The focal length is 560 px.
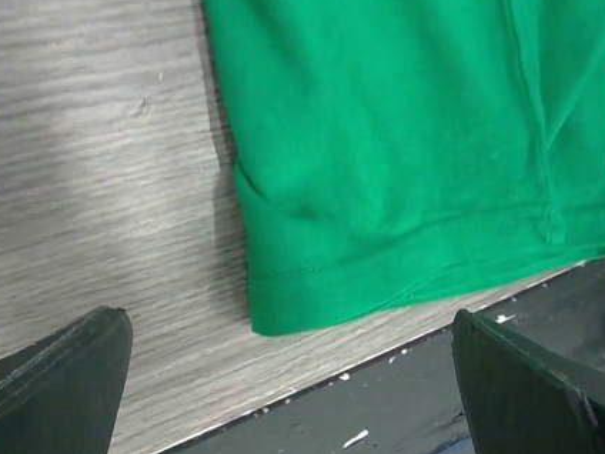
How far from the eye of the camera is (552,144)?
260mm

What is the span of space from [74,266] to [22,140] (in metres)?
0.04

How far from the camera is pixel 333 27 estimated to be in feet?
0.64

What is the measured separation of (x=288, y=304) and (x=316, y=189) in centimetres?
4.1

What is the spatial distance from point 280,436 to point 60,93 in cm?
14.5

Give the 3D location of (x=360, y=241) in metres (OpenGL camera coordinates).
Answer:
(0.021, -0.006, -0.206)

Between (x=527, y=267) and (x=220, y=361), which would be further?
(x=527, y=267)

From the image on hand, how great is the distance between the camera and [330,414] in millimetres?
226

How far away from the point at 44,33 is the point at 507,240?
7.39 inches

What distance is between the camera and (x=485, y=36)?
220 mm

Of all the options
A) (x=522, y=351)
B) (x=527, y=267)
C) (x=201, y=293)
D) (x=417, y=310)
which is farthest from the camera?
(x=527, y=267)

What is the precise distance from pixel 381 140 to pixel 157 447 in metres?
0.14

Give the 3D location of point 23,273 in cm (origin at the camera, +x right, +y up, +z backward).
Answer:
(-8.4, -1.4, -16.7)

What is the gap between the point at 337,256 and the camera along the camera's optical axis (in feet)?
0.64

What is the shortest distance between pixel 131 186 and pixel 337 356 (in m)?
0.10

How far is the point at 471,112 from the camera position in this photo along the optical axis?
219mm

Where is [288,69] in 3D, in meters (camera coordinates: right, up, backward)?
(-0.004, 0.051, -0.185)

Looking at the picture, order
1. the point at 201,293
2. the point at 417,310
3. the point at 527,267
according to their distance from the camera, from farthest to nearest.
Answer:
the point at 527,267
the point at 417,310
the point at 201,293

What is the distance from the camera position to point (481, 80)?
218mm

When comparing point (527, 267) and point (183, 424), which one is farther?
point (527, 267)

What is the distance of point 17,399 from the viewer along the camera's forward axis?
0.294 feet

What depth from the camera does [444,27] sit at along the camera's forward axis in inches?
8.29

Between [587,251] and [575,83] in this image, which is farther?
[587,251]
